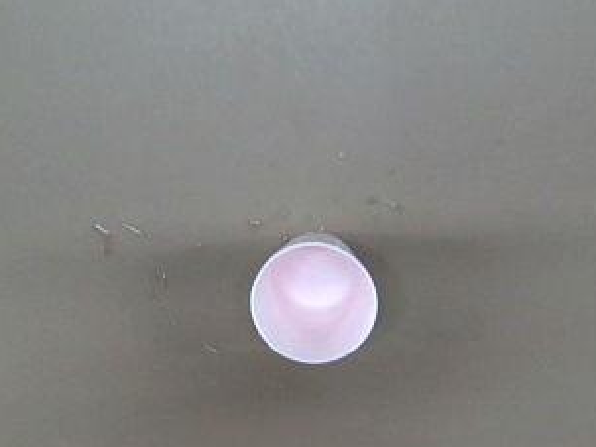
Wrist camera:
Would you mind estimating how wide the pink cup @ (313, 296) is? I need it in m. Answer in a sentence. The physical width of the pink cup @ (313, 296) comes out to 0.086 metres.
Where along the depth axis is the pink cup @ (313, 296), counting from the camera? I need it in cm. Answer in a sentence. The distance from the camera to the pink cup @ (313, 296) is 53.3 centimetres.
